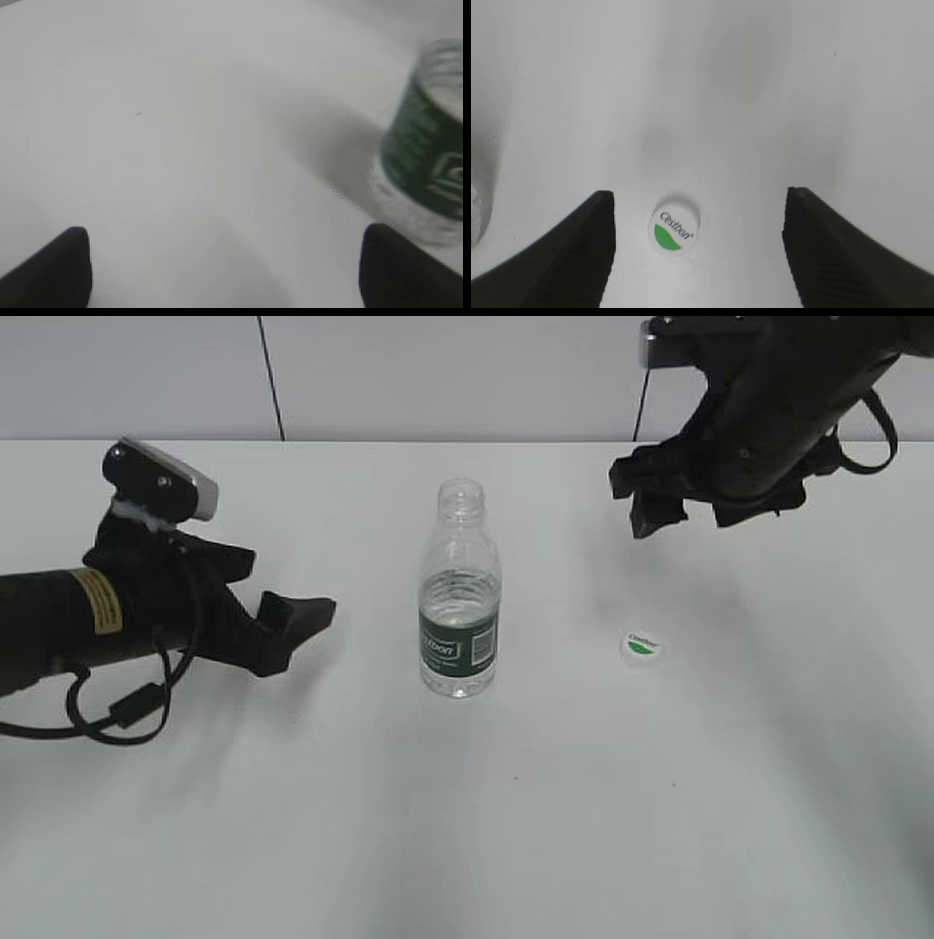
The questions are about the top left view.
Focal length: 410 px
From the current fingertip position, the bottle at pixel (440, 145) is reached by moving three inches to the right, one inch up and two inches forward.
